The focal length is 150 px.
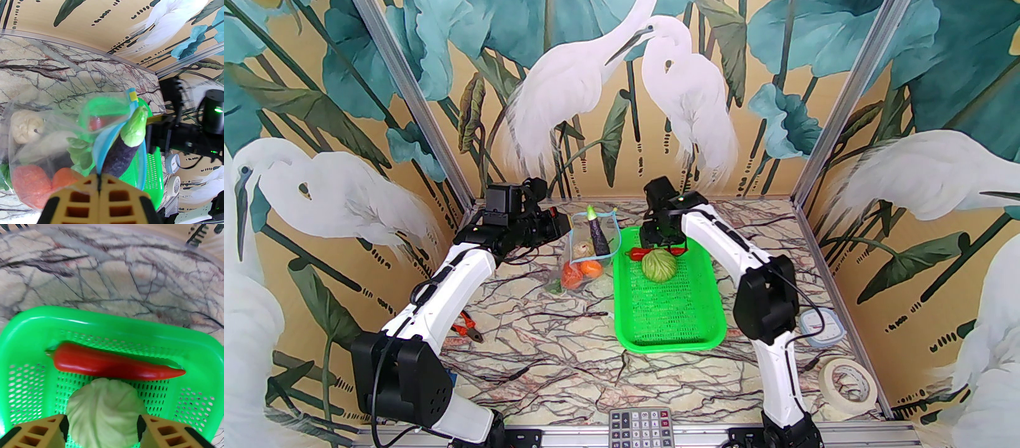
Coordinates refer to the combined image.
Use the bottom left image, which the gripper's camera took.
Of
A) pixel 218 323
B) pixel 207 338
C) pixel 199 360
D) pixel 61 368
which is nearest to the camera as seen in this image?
pixel 207 338

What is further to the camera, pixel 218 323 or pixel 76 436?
pixel 218 323

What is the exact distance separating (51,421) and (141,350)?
0.380 ft

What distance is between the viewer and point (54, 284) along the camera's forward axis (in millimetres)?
220

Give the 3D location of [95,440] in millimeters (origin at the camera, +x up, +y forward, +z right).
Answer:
(-101, 114, -14)

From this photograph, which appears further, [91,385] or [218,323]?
[218,323]

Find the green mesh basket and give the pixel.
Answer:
[32,326]

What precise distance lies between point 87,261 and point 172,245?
17.1 cm

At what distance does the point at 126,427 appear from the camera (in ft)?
0.394

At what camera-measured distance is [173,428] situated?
0.063 meters

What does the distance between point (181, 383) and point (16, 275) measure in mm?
350

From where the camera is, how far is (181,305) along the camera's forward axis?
0.711 feet

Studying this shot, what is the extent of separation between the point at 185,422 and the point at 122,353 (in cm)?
13.9

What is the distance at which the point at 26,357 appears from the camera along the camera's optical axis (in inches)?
6.01

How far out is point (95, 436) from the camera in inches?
4.55

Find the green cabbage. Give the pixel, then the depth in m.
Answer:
[105, 409], 0.128 m

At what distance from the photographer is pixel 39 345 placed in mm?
159

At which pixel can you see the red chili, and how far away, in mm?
(108, 366), 177 mm

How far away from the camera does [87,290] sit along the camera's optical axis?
218 millimetres

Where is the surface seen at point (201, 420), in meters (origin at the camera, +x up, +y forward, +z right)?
(-0.104, 0.132, 0.114)
